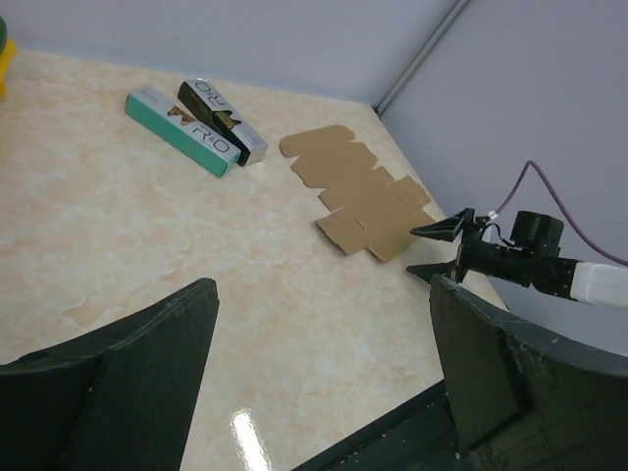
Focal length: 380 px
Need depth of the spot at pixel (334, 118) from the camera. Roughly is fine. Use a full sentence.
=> The range from the camera to the spot at pixel (334, 118) is 944 millimeters.
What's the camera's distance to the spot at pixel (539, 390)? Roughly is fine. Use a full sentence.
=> The distance from the camera to the spot at pixel (539, 390) is 72 millimeters.
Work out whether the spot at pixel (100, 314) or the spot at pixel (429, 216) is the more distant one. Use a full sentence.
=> Ranking the spot at pixel (100, 314) and the spot at pixel (429, 216) by depth, the farther comes out as the spot at pixel (429, 216).
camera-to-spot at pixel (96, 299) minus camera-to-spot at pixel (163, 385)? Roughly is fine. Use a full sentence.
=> Subtracting the depth of the spot at pixel (163, 385) from that of the spot at pixel (96, 299) gives 340 millimeters.
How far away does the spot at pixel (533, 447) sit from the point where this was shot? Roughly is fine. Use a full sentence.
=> The z-distance from the camera to the spot at pixel (533, 447) is 75 millimeters.
